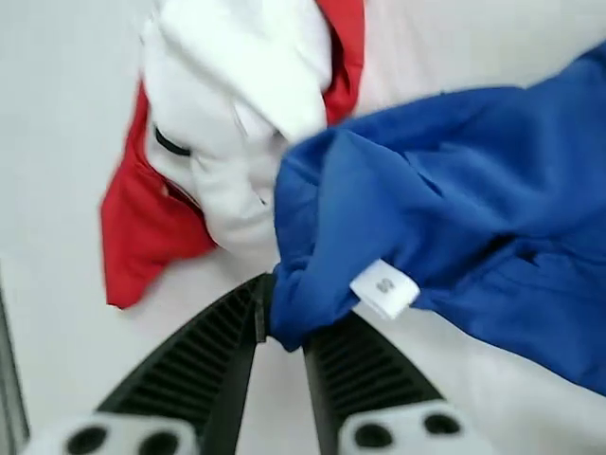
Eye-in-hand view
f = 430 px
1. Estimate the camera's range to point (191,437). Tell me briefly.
Looks like 0.071 m.
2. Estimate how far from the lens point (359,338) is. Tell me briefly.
Depth: 0.106 m.
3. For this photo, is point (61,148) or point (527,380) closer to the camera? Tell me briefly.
Point (527,380), I think.
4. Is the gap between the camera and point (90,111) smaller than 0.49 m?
yes
